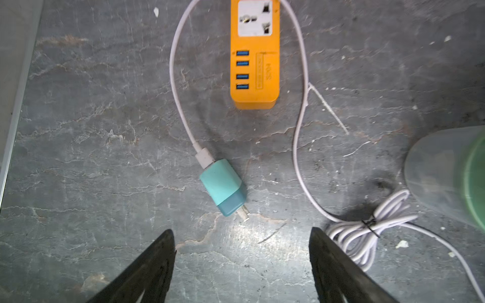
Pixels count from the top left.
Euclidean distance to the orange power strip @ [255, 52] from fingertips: 156mm
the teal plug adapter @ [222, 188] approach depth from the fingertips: 63mm
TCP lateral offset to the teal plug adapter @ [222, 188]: left by 18mm
